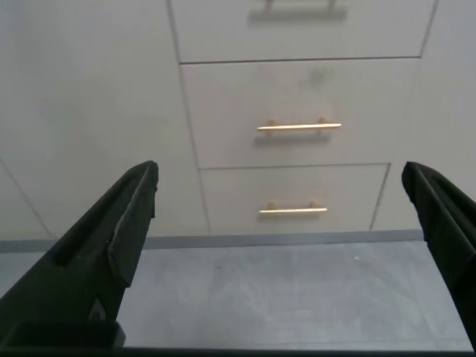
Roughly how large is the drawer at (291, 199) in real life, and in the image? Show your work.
Real size ≈ 38.6 cm
Opposite edges: (206, 202), (377, 197)
Size in the image = √((377 − 206)² + (202 − 197)²) = 171 px
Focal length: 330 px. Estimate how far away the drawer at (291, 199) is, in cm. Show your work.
Depth = focal length × real size ÷ size in the image = 330 × 38.6 ÷ 171 = 74.5 cm
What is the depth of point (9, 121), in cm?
59.7
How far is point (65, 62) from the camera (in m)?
0.531
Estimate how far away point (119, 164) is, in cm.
66.2
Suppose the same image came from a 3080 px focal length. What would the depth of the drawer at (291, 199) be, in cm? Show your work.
Depth = focal length × real size ÷ size in the image = 3080 × 38.6 ÷ 171 = 695.3 cm
